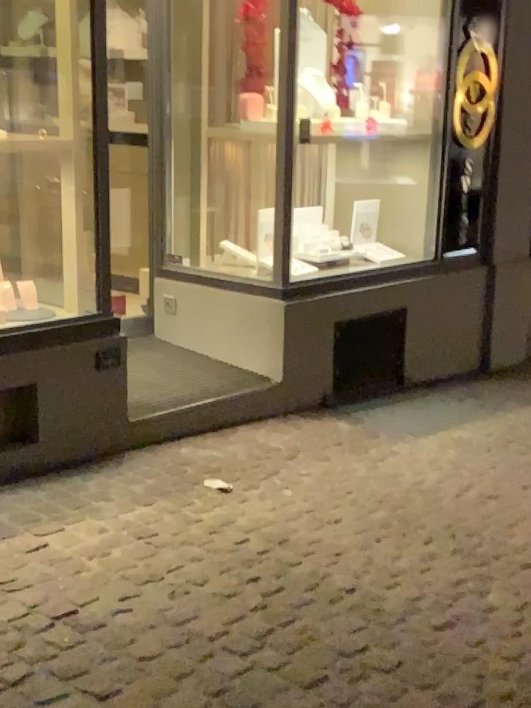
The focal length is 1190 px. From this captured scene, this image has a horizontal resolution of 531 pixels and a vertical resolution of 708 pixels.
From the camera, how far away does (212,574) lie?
3498 millimetres

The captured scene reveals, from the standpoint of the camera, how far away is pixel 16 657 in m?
2.86

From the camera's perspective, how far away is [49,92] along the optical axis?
4415 millimetres

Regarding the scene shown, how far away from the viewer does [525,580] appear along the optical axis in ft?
12.0

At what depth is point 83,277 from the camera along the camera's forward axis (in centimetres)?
441

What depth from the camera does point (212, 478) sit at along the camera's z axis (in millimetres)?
4308

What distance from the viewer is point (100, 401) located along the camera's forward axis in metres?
4.49

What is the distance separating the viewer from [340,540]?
12.6 ft
